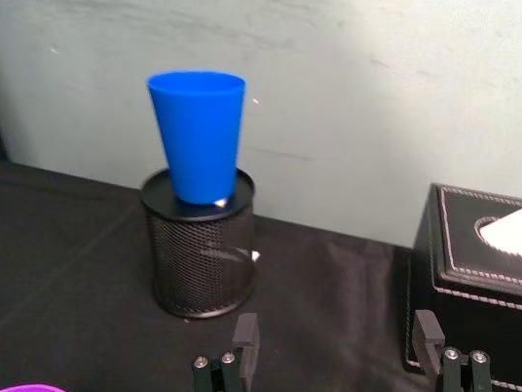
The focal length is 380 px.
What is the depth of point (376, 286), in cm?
35.3
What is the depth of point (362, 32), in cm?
55.8
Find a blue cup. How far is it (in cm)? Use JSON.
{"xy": [197, 104], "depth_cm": 22.7}
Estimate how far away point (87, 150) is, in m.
0.816
